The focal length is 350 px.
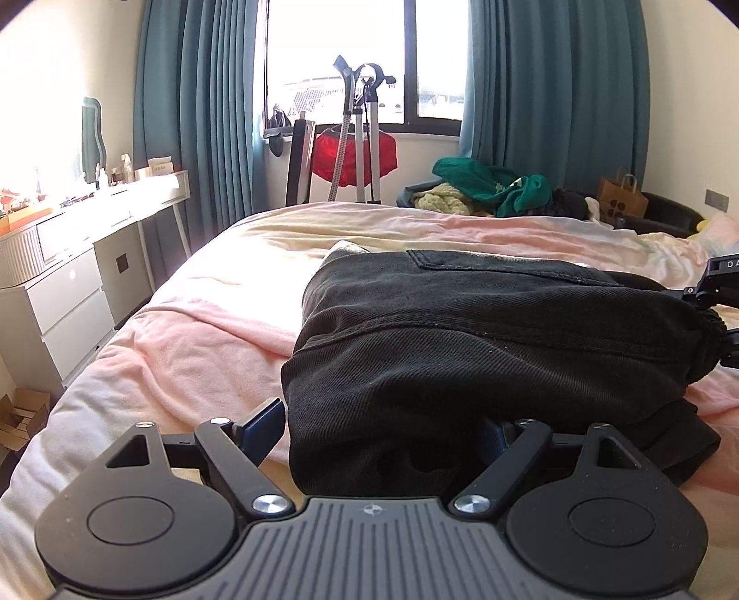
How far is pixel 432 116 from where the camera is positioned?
5.499ft

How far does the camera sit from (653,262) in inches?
23.76

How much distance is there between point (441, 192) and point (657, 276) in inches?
44.07

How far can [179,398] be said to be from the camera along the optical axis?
23.9cm

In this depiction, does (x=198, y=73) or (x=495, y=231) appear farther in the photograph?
(x=198, y=73)

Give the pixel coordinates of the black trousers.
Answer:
(485, 342)

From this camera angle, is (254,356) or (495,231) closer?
(254,356)

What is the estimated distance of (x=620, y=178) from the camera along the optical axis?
144.3 centimetres

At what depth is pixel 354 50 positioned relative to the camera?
1.515 metres

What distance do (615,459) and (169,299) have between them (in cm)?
44.6

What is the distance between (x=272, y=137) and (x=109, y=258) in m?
1.081

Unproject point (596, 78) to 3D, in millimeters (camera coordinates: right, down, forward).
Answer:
(1319, -1435, 1328)

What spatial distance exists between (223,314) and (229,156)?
1.590m

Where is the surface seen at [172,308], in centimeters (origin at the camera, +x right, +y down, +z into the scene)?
(-22.8, -1.4, 34.6)

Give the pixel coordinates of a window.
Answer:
(339,31)

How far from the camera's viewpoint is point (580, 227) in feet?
2.295

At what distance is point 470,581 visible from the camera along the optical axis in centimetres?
4.0

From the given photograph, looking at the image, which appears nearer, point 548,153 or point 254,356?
point 254,356

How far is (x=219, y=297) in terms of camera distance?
37.8 centimetres
